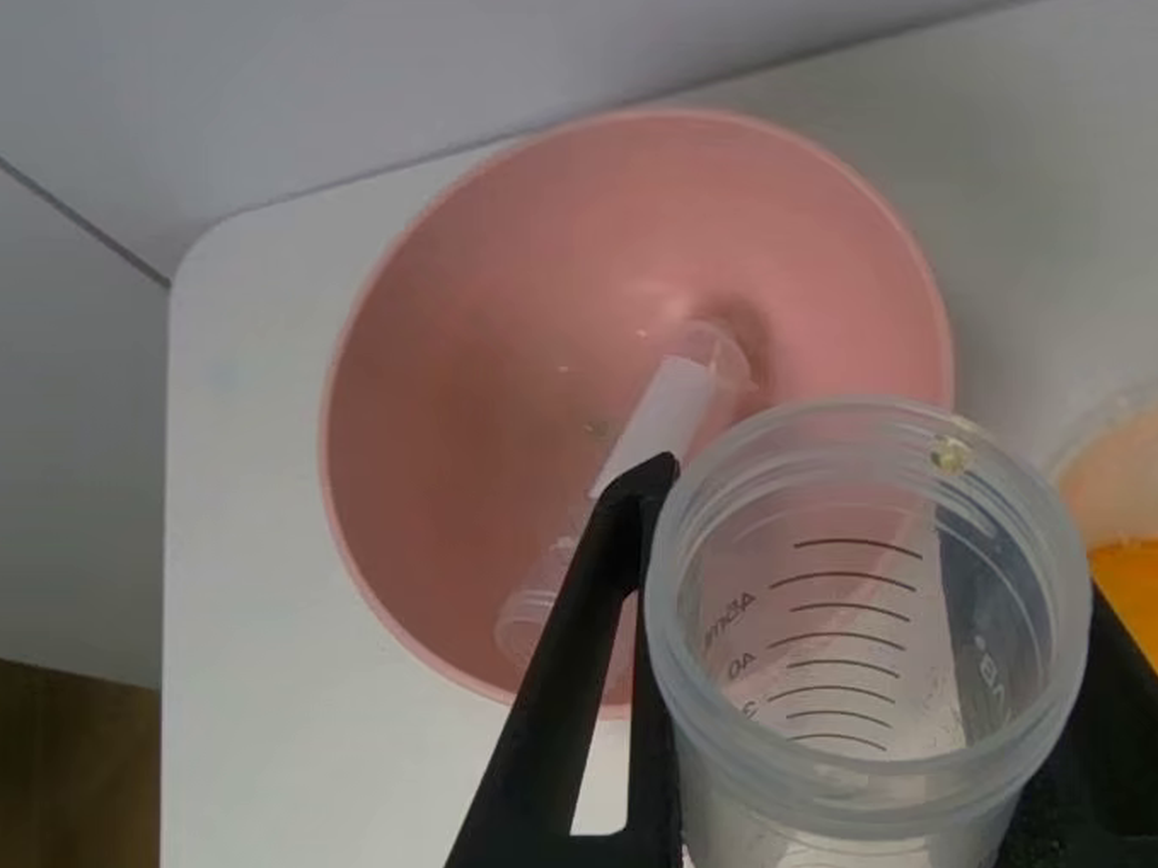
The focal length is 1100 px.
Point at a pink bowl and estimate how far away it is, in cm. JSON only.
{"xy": [659, 217], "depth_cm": 29.3}
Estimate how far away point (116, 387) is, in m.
0.465
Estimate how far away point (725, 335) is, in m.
0.310
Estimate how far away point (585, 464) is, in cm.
32.4
